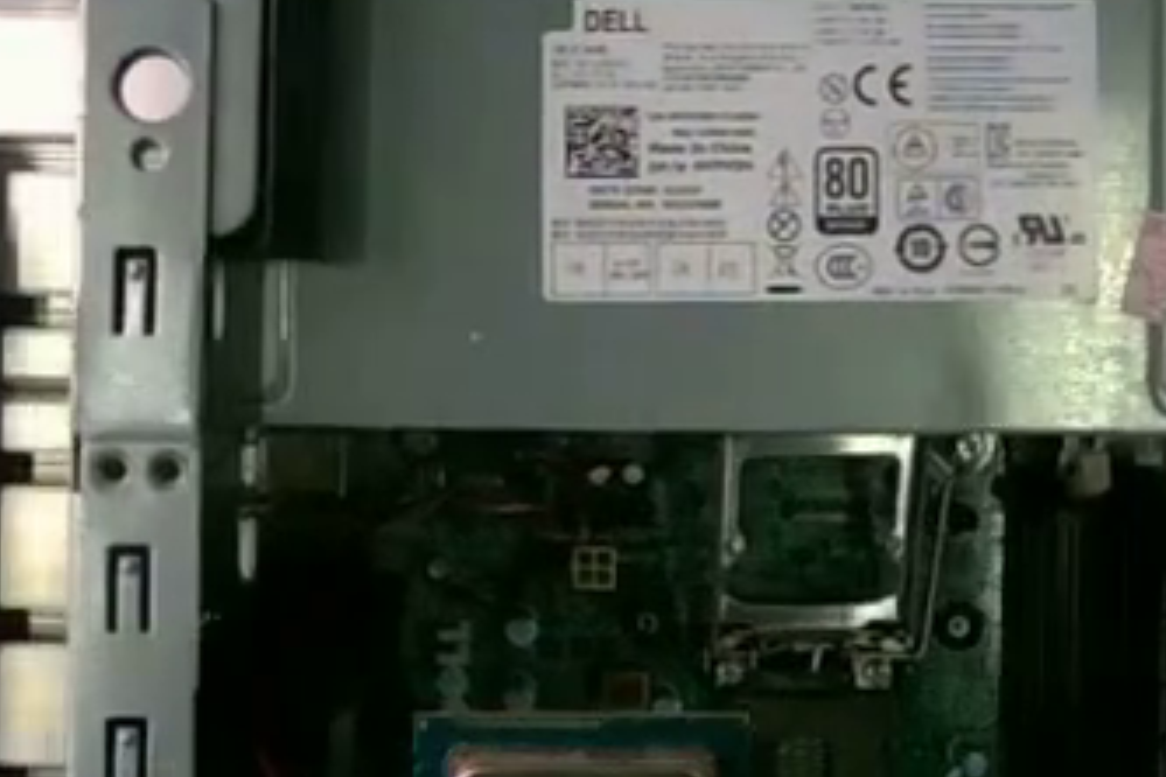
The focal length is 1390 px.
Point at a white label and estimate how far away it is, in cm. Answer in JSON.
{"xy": [740, 145], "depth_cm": 19.3}
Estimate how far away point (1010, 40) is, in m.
0.193
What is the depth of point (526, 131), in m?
0.193
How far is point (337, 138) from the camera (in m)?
0.192
